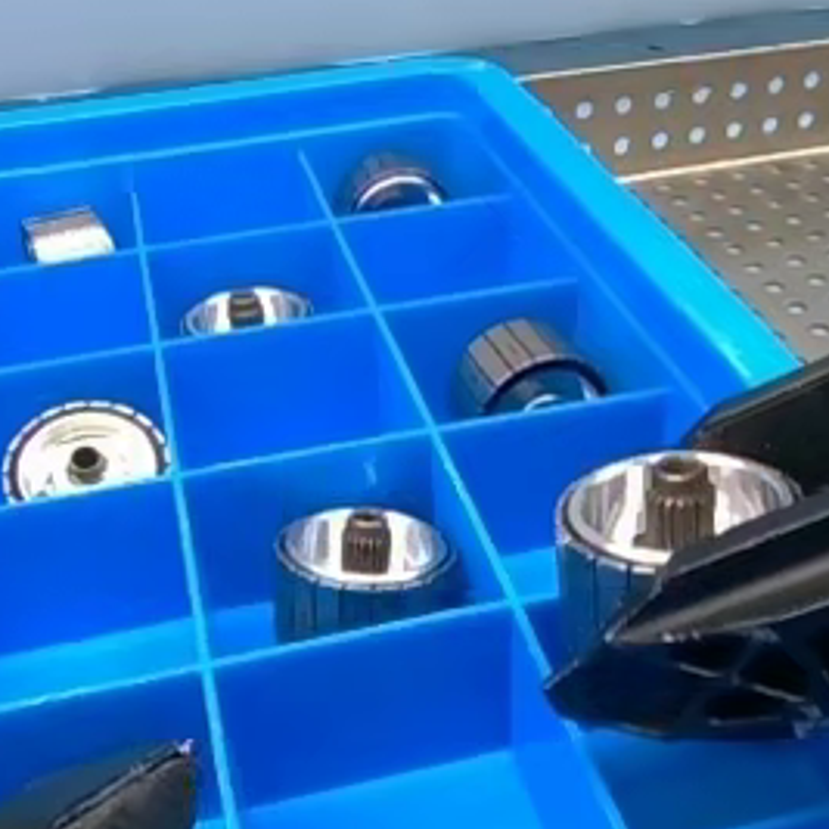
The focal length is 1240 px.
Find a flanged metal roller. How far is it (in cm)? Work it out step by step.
Location: (352, 566)
Endpoints: (279, 581), (452, 547)
Apparent size = √((452 − 279)² + (581 − 547)²) = 176 px
True size ≈ 3.3 cm
Distance from the camera = focal length × true size / apparent size = 1240 × 3.3 / 176 = 23.2 cm
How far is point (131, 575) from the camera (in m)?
0.240
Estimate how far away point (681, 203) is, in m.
0.437
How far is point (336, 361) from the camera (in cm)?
28.3
